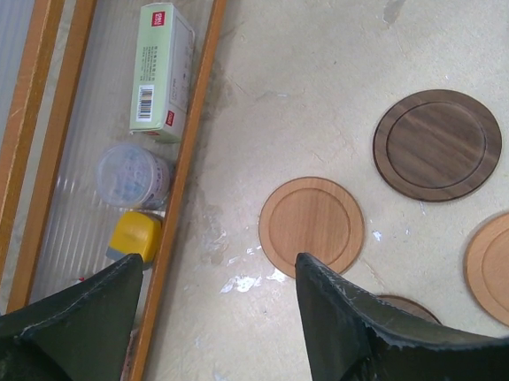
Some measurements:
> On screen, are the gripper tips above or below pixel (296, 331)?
Above
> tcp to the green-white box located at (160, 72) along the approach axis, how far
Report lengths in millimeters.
204 millimeters
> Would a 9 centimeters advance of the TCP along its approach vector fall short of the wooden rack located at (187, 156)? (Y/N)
Y
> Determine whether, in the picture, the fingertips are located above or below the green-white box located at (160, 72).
Below
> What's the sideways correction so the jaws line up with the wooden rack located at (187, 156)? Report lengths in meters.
Left by 0.037 meters
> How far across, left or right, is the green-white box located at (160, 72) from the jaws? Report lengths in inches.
Left by 2.2 inches
